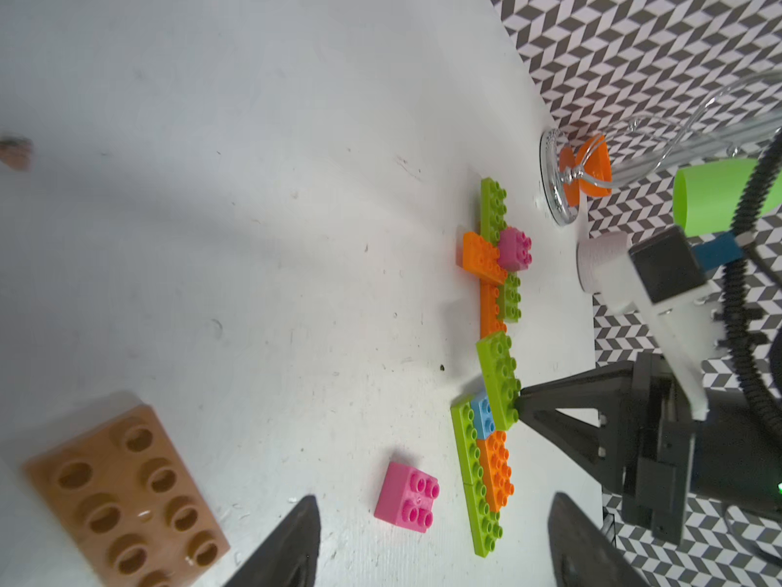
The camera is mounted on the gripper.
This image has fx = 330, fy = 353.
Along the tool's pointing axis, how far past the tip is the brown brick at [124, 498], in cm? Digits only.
1.0
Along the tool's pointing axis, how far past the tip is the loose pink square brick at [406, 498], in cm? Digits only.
7.3
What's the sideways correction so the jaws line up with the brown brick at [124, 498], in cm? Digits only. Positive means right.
-9.8
